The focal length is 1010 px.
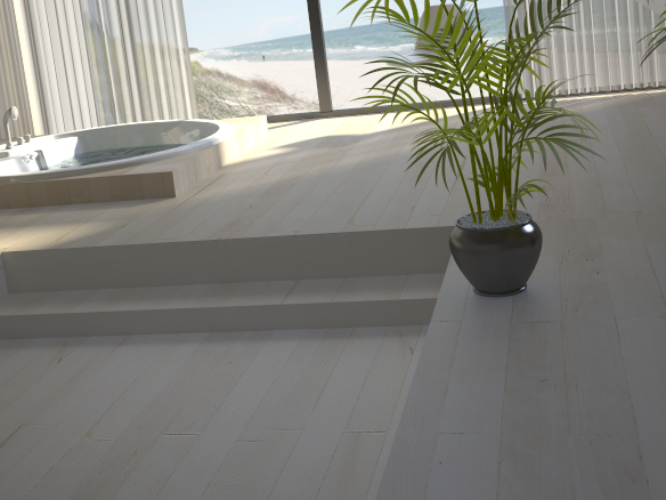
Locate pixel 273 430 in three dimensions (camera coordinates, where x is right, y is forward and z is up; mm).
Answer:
(-164, 2817, -487)

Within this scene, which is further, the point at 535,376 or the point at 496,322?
the point at 496,322

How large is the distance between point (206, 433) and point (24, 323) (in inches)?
49.5

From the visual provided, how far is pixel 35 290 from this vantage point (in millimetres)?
4053

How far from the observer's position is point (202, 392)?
10.3 feet

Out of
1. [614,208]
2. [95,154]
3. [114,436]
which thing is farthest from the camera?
[95,154]

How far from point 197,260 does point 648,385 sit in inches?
81.1

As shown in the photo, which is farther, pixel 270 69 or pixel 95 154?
pixel 270 69

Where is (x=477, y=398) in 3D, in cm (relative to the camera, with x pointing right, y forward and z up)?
(31, 223, -32)

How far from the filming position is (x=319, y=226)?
3.85 metres

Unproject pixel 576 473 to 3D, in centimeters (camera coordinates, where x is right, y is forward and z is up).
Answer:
(44, 189, -40)

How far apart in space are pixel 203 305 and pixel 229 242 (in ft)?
0.97

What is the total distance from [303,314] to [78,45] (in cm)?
401

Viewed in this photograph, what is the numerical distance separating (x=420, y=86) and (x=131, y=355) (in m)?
13.7

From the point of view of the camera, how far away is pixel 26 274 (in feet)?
13.3

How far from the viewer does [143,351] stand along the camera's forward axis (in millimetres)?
3536

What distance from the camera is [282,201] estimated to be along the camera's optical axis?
435 centimetres

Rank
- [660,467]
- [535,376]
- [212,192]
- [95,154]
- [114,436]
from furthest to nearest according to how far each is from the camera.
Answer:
1. [95,154]
2. [212,192]
3. [114,436]
4. [535,376]
5. [660,467]

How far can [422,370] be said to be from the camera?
95.1 inches

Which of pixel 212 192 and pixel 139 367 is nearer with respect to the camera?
pixel 139 367

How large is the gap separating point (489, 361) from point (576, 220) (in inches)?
48.9

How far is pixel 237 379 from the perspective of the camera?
319 cm

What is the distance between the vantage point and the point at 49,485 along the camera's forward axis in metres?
2.66
